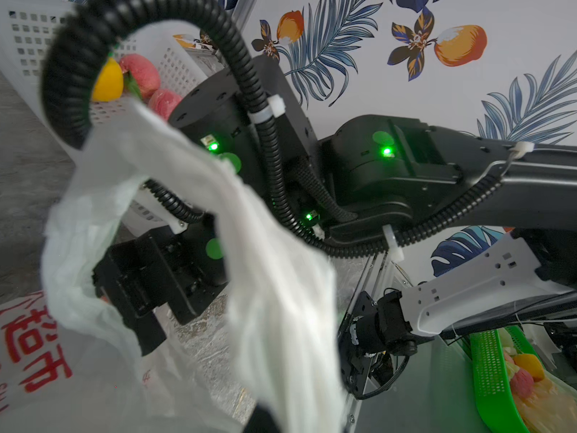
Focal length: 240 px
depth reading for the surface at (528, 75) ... 43 centimetres
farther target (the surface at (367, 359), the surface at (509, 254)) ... the surface at (367, 359)
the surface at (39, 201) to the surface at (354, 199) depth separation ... 16 centimetres
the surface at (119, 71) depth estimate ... 39 centimetres
